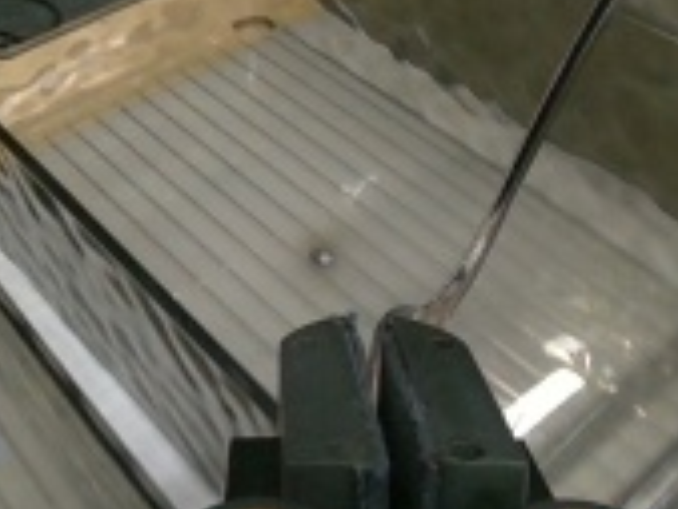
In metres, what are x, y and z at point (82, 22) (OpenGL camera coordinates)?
(-0.094, 0.085, -0.322)

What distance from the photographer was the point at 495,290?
27.3 cm

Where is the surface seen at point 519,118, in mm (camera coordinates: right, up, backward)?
(61, 46, -306)

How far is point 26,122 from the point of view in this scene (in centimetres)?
32.0

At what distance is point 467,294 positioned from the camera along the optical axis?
271 millimetres

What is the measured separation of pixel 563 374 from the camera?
0.822ft

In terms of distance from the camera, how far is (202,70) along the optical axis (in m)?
0.351

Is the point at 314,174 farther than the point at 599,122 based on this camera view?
Yes

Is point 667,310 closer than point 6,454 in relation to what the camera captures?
No

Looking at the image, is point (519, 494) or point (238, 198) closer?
point (519, 494)

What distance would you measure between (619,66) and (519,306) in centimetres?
7.6

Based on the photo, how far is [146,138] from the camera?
1.061ft

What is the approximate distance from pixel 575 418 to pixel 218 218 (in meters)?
0.131

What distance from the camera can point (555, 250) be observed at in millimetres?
284

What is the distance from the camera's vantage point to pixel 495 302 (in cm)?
26.9

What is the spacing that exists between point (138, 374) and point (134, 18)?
168 mm

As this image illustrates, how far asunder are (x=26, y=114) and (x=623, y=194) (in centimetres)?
21.2
